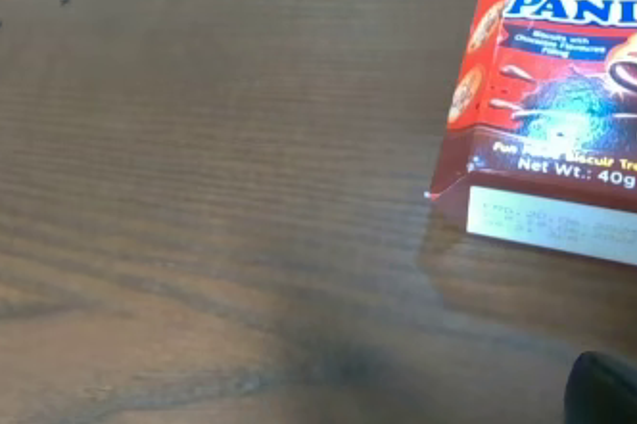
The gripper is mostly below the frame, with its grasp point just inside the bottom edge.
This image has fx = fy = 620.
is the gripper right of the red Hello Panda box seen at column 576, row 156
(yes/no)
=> No.
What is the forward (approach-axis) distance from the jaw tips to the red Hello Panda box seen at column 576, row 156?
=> 89 millimetres.
